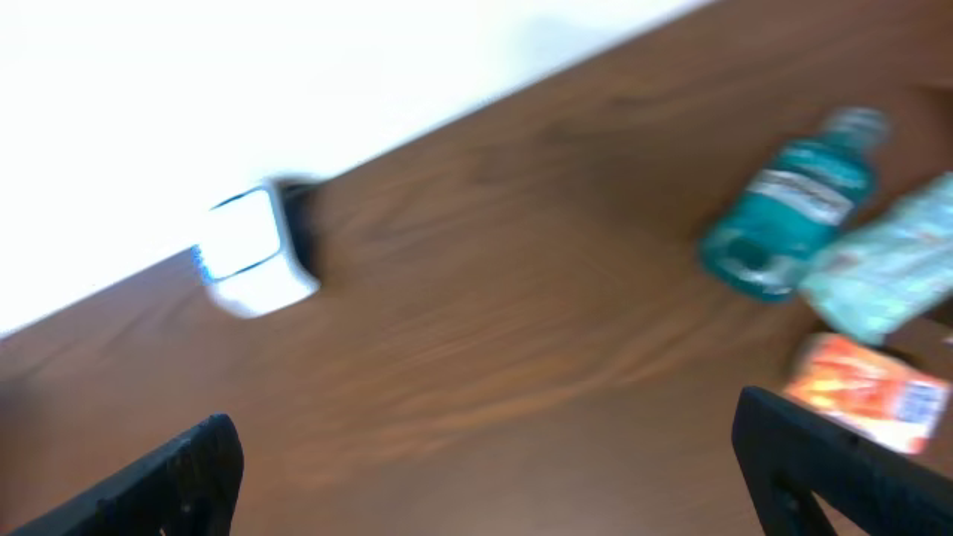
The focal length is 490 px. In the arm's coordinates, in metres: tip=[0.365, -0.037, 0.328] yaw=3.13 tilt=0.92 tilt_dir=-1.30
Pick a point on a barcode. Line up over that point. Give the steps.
Barcode: pixel (920, 401)
Going straight down, the gripper lands at: (614, 482)
Gap right in the image: about 0.203 m
Gap up in the image: about 0.048 m
Image right, in the arm's axes = (cos(yaw), sin(yaw)) = (cos(3.13), sin(3.13)) = (-1.000, 0.012)
Image up, in the arm's axes = (-sin(yaw), cos(yaw)) = (-0.012, -1.000)
Move = gap right * image right + gap up * image up = 0.203 * (-1.000, 0.012) + 0.048 * (-0.012, -1.000) = (-0.204, -0.046) m
New position = tip + move = (0.365, -0.037) + (-0.204, -0.046) = (0.161, -0.083) m
Length of the move = sqrt((-0.204)^2 + (-0.046)^2) = 0.209 m
Lined up already (within 0.02 m)? 0.209 >= 0.02, so no
